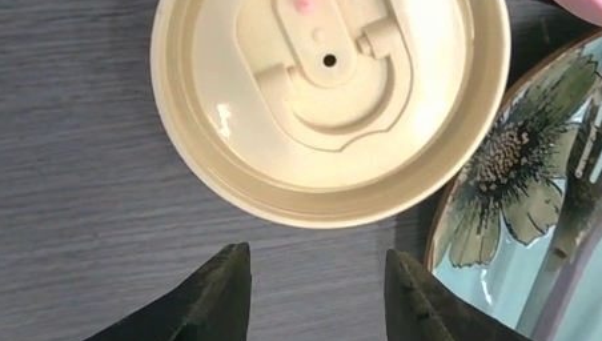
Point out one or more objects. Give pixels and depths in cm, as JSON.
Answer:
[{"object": "cream lid", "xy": [330, 47], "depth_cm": 19.8}]

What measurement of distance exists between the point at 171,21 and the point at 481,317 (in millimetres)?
128

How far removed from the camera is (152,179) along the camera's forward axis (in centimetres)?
21.7

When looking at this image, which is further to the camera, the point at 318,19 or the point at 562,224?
the point at 562,224

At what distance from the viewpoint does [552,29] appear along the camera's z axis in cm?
22.5

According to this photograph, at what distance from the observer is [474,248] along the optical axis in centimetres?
24.6

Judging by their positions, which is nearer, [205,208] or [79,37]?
[79,37]

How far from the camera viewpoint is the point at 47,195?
21.1 centimetres

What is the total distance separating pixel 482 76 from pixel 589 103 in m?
0.06

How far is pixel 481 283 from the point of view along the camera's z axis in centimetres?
25.5

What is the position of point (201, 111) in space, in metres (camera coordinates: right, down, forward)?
(-0.033, -0.020, 0.197)

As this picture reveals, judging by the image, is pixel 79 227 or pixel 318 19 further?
pixel 79 227

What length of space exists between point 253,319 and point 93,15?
13.8 cm

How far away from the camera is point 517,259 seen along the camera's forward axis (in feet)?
0.84

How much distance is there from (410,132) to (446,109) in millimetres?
15

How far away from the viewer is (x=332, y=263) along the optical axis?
0.812ft

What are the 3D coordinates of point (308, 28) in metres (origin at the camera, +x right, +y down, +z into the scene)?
(0.003, -0.047, 0.194)

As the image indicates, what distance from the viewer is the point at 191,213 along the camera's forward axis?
0.23 meters
